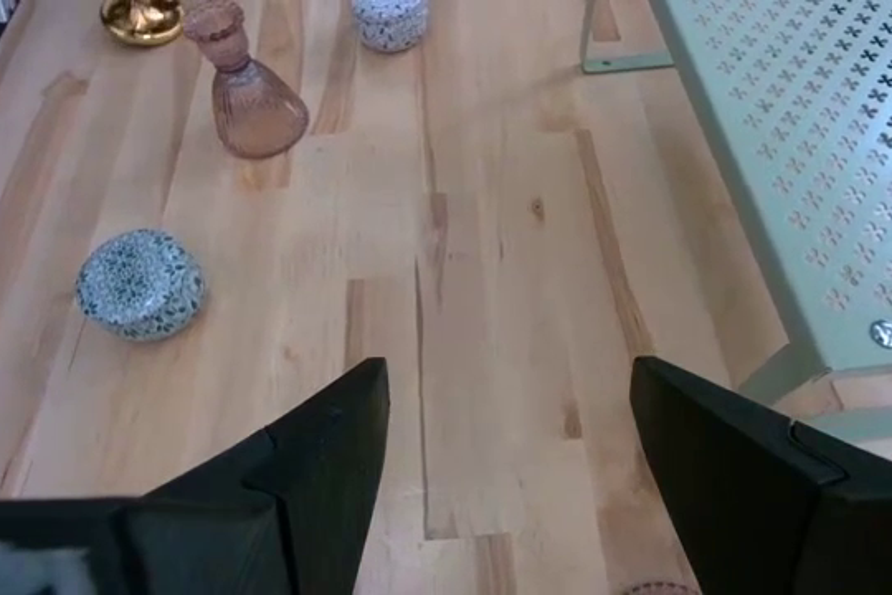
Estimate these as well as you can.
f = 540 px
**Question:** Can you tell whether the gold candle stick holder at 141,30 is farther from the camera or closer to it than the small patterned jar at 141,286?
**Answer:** farther

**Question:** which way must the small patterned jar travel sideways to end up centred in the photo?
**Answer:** right

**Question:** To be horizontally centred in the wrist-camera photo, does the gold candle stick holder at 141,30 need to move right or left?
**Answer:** right

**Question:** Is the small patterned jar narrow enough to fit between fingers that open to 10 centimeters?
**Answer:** yes

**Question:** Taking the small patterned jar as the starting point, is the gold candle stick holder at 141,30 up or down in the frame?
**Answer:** up

